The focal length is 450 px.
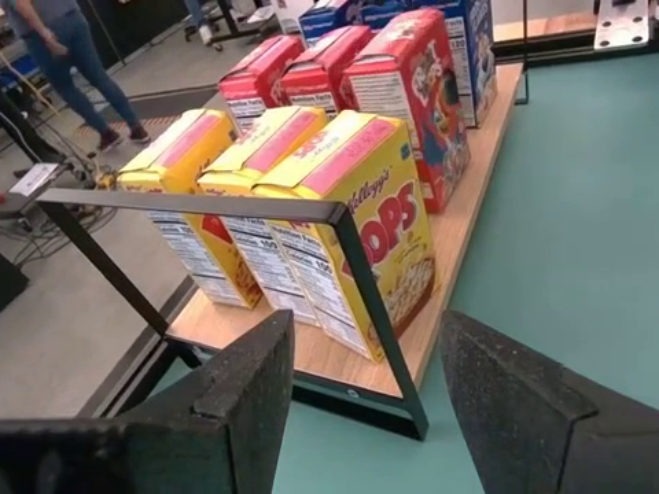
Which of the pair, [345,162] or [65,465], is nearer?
[65,465]

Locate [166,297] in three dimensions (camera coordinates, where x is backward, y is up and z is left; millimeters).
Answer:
(-1831, -207, 672)

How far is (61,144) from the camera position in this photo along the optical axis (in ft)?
11.176

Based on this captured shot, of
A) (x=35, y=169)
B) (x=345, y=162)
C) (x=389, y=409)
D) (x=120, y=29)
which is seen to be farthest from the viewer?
(x=120, y=29)

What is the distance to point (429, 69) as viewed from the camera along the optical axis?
29.6 centimetres

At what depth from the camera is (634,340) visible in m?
0.268

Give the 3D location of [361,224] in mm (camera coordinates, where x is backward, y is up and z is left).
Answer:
(-212, 11, -15)

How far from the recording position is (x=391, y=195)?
0.221 m

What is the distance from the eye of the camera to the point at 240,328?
1.034ft

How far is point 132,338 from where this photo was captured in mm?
1709

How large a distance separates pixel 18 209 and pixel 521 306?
10.241 feet

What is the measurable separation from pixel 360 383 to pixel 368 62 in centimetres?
19.5

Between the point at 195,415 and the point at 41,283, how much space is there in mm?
2589

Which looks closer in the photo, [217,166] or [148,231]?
[217,166]

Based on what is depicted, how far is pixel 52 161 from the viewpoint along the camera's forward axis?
3.108m

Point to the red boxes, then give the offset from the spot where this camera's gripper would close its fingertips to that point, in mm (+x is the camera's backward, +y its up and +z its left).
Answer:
[413,95], offset (-173, 116, -44)

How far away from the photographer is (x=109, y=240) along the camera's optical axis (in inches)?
91.26

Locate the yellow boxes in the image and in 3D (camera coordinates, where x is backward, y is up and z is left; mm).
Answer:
[313, 264], at (-217, -8, 8)

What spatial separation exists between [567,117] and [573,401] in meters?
0.459
